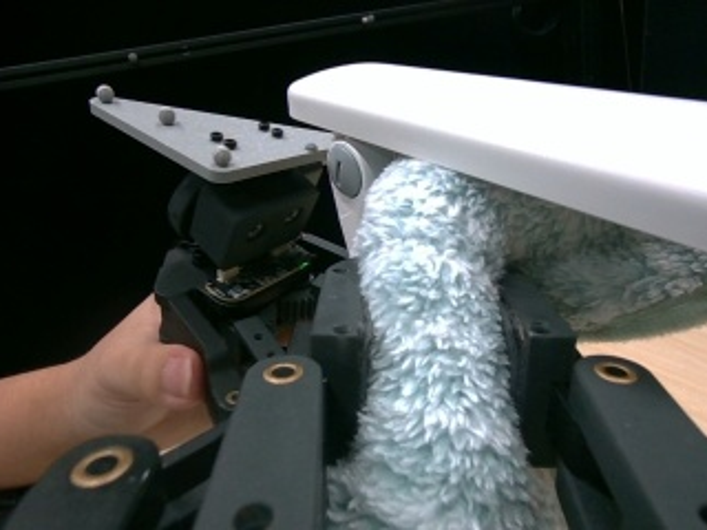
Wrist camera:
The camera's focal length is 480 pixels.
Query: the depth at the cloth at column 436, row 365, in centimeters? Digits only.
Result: 7.7
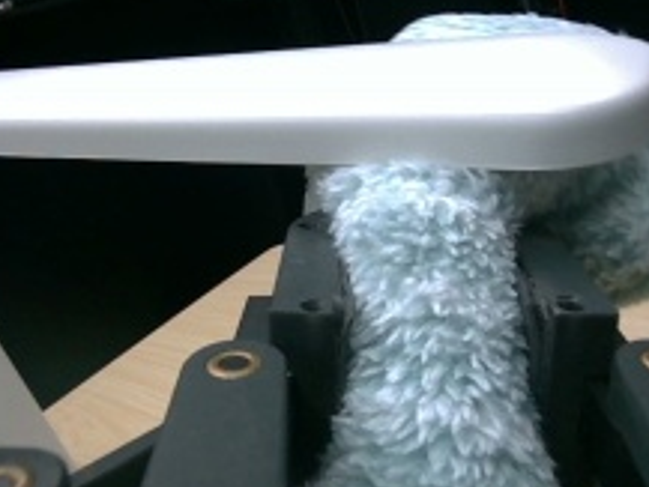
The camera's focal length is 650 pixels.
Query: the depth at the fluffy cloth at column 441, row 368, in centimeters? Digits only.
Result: 7.7
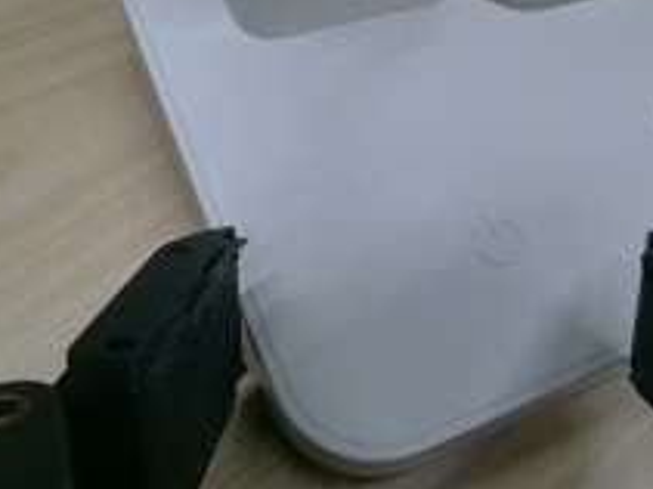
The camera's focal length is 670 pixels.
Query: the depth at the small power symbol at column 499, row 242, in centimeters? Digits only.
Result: 10.4
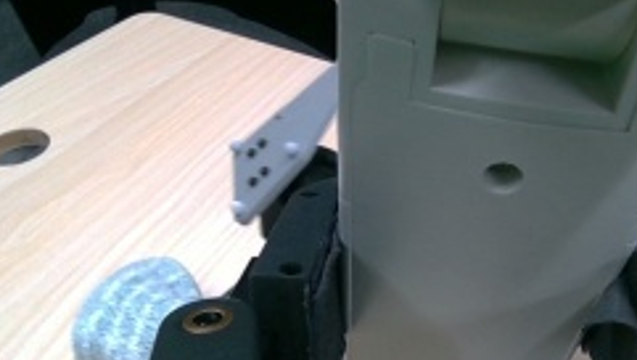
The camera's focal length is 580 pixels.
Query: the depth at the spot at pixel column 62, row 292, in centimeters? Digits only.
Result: 40.2
